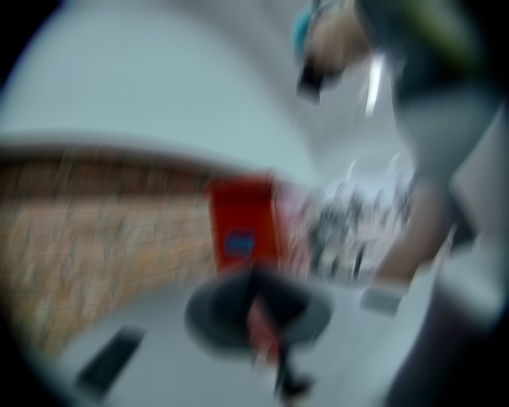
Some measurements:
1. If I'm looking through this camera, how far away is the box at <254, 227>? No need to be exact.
232 millimetres
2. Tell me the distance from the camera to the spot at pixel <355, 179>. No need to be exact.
3269 millimetres
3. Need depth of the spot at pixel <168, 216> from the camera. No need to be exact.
399 millimetres
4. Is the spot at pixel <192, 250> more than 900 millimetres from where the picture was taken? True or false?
false
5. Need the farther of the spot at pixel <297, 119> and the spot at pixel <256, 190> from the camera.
the spot at pixel <297, 119>
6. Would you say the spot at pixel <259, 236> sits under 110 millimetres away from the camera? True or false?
false
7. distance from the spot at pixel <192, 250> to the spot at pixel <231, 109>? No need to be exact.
699 millimetres
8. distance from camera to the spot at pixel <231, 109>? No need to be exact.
518 millimetres
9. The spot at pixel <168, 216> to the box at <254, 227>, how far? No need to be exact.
363 millimetres
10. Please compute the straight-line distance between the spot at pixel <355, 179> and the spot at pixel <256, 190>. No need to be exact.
4606 millimetres
